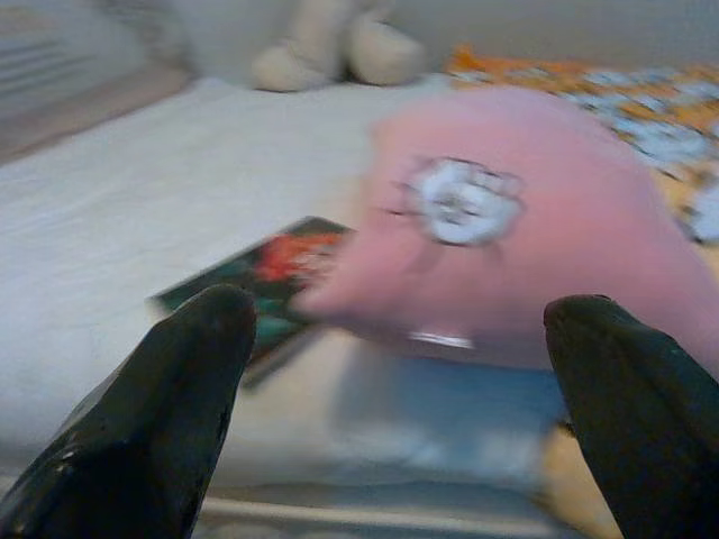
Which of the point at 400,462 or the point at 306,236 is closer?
the point at 400,462

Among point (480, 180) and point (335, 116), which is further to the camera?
point (335, 116)

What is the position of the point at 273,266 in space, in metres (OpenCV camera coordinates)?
(-0.086, -0.003, 0.430)

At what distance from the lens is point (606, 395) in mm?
78

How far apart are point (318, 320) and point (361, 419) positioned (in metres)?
0.097

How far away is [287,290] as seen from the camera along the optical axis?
15.67 inches

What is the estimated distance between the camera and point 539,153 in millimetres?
331

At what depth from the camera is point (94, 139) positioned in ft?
2.836

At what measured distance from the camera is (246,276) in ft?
1.384

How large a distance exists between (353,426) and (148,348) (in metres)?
0.267

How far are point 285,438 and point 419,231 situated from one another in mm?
171

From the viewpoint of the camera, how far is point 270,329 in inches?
14.18

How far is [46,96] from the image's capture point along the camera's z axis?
0.907 meters

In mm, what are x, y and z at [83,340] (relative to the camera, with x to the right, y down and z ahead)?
(-236, 60, 381)

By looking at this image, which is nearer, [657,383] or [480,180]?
[657,383]

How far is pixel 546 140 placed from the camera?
34.8 centimetres

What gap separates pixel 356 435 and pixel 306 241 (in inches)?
8.30
